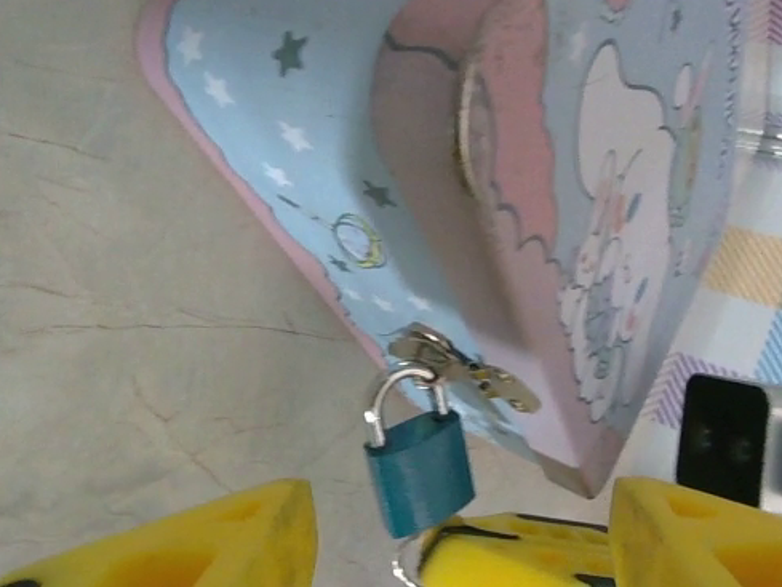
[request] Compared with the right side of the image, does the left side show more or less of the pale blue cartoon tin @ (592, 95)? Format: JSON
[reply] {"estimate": "less"}
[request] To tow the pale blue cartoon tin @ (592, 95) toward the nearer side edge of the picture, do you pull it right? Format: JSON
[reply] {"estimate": "yes"}
